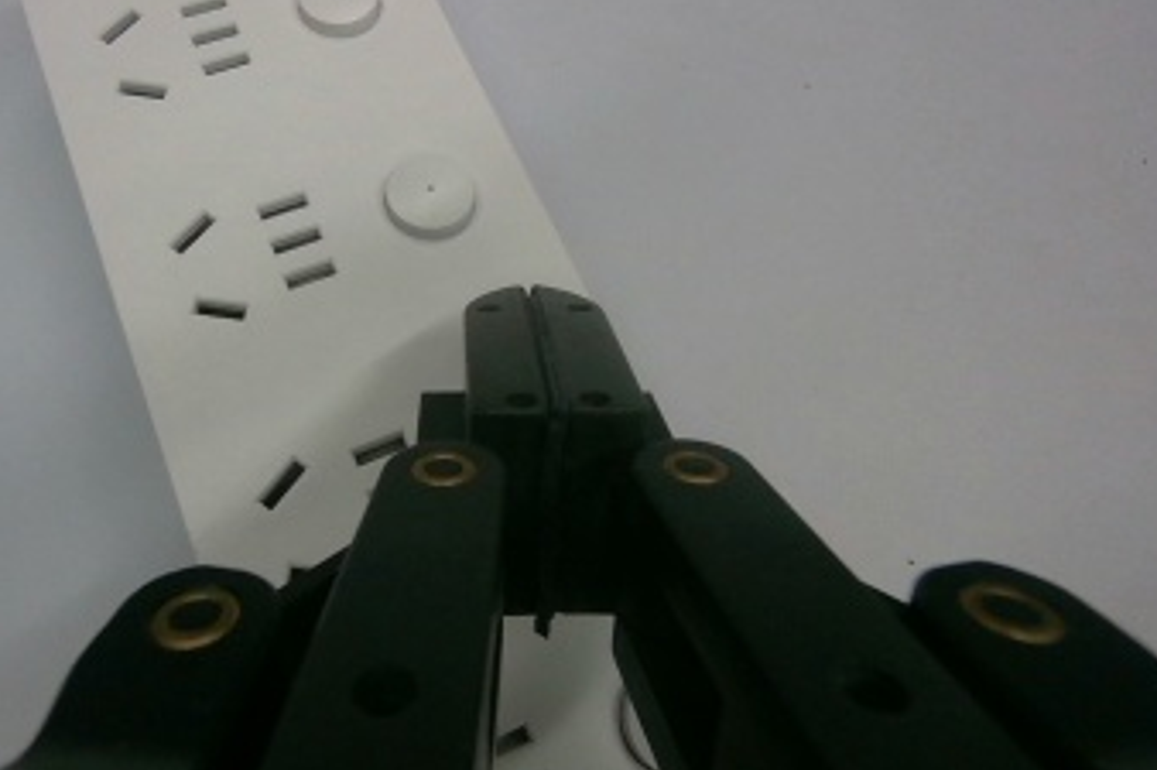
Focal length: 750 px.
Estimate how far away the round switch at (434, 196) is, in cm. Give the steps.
True span ~ 1.4 cm
Edges: (385, 196), (474, 196)
Apparent span = 474 - 385 = 89 px
Depth = focal length * true span / apparent span = 750 * 1.4 / 89 = 11.8 cm
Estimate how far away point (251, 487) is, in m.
0.105
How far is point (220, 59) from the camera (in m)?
0.127
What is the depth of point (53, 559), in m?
0.128
